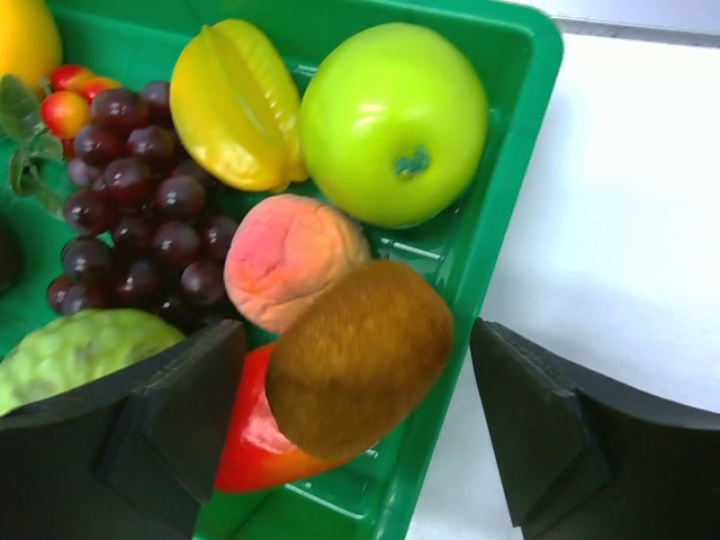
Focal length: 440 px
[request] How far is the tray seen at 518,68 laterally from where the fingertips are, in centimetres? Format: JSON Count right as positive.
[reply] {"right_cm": 6.7}
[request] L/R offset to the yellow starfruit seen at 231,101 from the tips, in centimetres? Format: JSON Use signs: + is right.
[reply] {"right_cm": -5.5}
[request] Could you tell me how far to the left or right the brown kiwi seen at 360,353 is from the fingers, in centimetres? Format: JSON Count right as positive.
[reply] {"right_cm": 0.4}
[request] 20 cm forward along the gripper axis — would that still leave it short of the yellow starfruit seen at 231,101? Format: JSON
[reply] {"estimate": false}
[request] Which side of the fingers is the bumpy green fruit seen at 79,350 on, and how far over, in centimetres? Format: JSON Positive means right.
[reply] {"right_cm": -9.1}
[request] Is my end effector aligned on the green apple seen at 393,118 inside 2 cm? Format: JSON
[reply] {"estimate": false}
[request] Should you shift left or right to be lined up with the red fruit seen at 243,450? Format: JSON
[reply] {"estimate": "left"}
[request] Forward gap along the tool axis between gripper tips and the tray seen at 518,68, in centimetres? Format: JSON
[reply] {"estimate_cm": 9.3}
